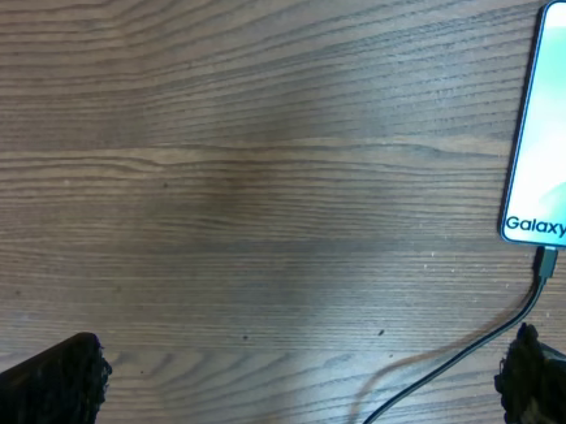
point [406, 21] z distance from camera: 27.0 centimetres
sensor-to-point [255, 184] distance: 30.5 centimetres
point [189, 42] ↔ point [255, 184] distance: 10.6 centimetres
point [181, 376] / point [104, 163] distance: 17.7 centimetres
distance from camera to point [42, 224]: 33.2 centimetres
more remote of point [189, 42] and point [141, 385]: point [141, 385]
